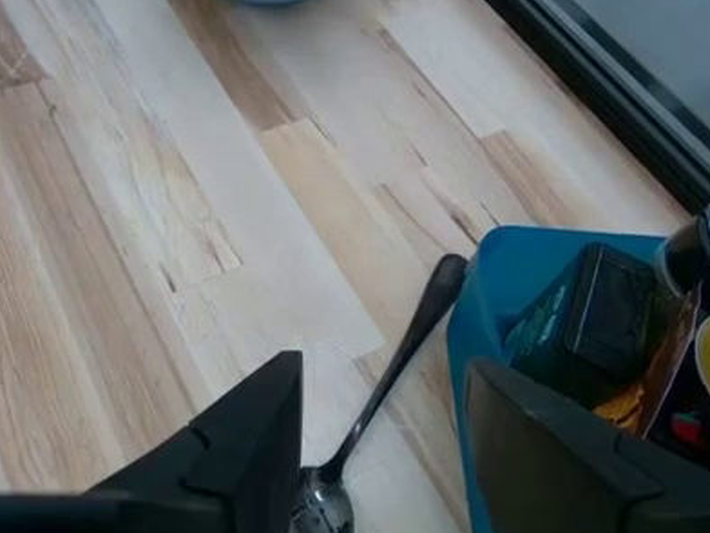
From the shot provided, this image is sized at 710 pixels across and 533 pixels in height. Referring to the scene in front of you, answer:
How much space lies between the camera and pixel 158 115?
0.343 meters

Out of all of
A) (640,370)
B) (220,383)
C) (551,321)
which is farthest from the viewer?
(220,383)

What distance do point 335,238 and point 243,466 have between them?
26.2 cm

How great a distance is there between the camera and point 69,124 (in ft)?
1.074

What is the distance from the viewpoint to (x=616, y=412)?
0.217 metres

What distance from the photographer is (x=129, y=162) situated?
321mm

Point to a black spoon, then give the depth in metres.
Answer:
[375, 399], 0.275 metres

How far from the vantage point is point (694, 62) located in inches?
81.34

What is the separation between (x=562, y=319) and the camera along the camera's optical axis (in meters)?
0.233

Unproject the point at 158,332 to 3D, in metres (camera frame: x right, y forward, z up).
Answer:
(-0.093, 0.275, -0.031)

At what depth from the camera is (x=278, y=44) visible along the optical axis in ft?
1.291

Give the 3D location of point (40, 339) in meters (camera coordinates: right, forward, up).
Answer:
(-0.144, 0.262, -0.033)

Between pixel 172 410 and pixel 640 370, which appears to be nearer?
pixel 640 370

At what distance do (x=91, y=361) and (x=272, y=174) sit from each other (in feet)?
0.463

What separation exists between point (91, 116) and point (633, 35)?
7.195 feet

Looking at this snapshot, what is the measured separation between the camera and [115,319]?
274 millimetres

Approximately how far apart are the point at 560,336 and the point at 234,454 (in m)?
0.185

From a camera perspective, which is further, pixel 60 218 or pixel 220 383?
pixel 60 218
